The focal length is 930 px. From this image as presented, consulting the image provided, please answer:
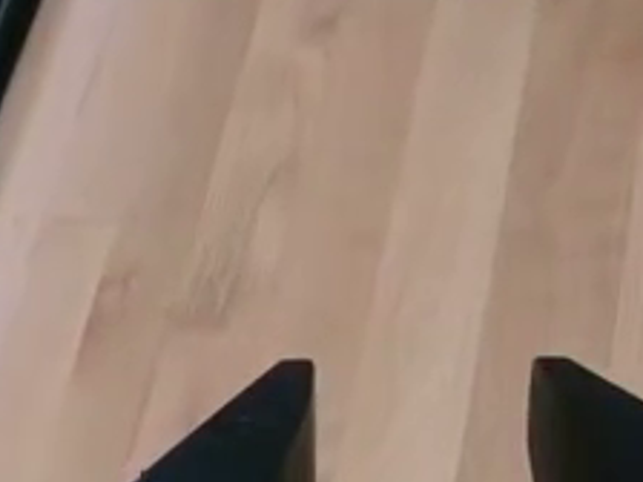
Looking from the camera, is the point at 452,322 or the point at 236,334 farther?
the point at 236,334

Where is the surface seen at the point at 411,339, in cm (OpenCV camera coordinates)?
(3.4, 3.7, 34.6)

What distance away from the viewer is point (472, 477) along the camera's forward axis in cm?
31.5

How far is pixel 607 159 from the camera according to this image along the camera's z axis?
1.115 feet

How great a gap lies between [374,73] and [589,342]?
0.515ft

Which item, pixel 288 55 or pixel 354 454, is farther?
pixel 288 55

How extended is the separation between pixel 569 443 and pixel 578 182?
10.41 inches

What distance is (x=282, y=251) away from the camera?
1.278 ft

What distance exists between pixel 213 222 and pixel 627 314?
0.603ft

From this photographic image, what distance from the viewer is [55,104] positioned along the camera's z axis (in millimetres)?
496

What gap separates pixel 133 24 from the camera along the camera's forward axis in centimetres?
49.4

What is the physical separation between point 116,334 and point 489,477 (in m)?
0.182

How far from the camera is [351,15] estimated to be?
427 mm

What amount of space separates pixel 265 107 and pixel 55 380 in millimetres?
155

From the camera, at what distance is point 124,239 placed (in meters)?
0.433

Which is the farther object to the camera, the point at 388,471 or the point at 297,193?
the point at 297,193

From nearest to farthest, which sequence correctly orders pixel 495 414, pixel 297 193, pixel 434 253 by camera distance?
pixel 495 414 → pixel 434 253 → pixel 297 193

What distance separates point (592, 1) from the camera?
0.371 m

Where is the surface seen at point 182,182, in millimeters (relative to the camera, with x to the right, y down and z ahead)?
(-64, -27, 431)

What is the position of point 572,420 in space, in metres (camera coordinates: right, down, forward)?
(0.024, 0.017, 0.089)

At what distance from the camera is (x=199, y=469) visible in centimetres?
7.6

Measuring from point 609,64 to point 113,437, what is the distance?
0.822 ft

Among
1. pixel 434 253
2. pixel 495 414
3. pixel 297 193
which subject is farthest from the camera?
pixel 297 193
